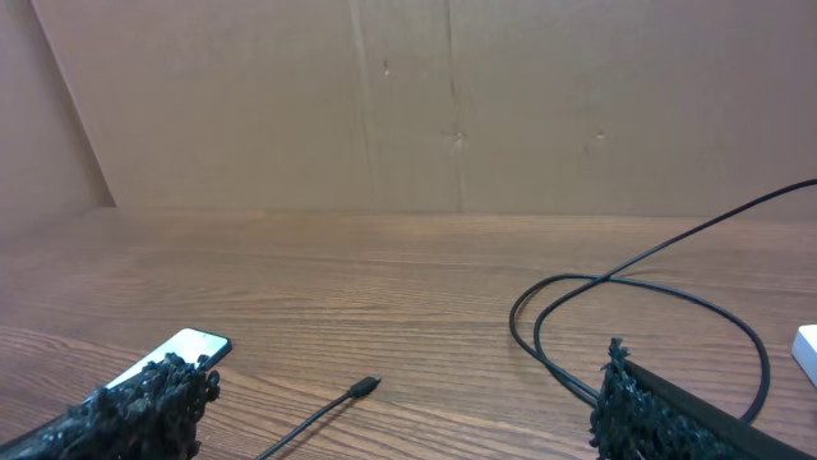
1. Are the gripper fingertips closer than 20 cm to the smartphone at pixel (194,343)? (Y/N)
N
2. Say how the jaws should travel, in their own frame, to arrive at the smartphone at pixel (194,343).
22.1 cm left, 21.6 cm down, 26.8 cm forward
